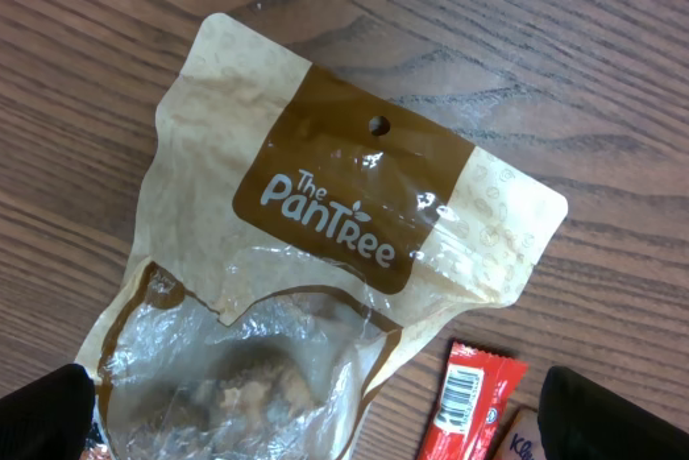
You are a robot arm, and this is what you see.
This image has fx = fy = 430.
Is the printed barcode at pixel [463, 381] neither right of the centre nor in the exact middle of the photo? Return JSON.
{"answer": "no"}
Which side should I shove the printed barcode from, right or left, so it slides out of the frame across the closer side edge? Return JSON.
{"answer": "left"}
